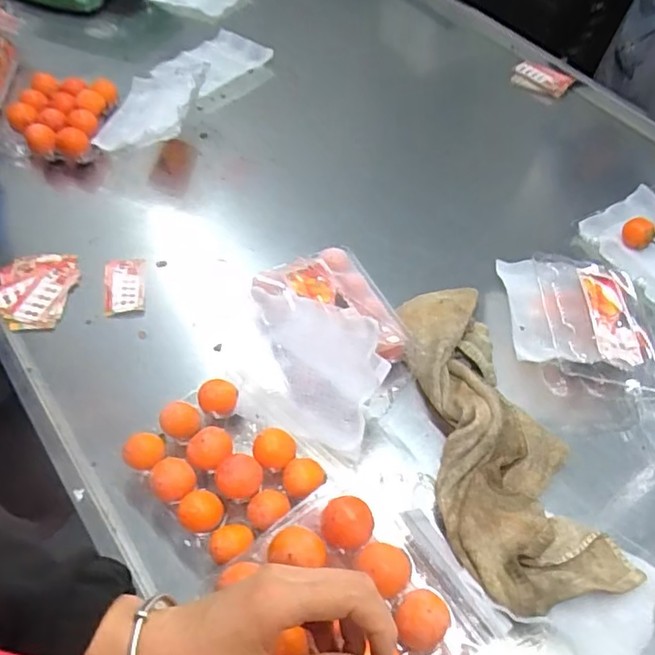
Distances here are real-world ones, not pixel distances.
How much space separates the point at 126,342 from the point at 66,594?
45.2cm

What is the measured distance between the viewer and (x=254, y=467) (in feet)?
1.894

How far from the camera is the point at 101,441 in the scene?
648 mm

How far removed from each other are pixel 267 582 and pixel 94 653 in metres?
0.095

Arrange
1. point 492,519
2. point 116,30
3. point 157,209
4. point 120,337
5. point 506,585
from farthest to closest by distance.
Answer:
point 116,30
point 157,209
point 120,337
point 492,519
point 506,585

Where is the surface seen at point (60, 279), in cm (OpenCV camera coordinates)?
(-34.7, -5.8, 79.1)

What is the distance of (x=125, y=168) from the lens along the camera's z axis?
92.8 cm

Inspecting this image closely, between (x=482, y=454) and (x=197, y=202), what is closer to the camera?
(x=482, y=454)

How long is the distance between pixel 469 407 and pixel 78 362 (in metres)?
0.469

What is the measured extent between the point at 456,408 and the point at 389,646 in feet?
1.124

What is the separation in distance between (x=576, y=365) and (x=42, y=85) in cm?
92.5

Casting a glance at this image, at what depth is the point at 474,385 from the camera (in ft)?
2.075

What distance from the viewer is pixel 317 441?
60.9 cm

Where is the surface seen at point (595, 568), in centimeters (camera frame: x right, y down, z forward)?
(27.5, 24.7, 54.0)

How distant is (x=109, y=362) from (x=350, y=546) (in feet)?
1.383

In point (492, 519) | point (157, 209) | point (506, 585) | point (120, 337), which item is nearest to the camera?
point (506, 585)

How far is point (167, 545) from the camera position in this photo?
1.943ft

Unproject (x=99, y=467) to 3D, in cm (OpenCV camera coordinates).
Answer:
(-24.5, 15.4, 63.0)

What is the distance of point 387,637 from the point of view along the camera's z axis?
0.300m

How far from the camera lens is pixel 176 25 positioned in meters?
1.284

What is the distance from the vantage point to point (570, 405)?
680 mm

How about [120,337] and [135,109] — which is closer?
[120,337]
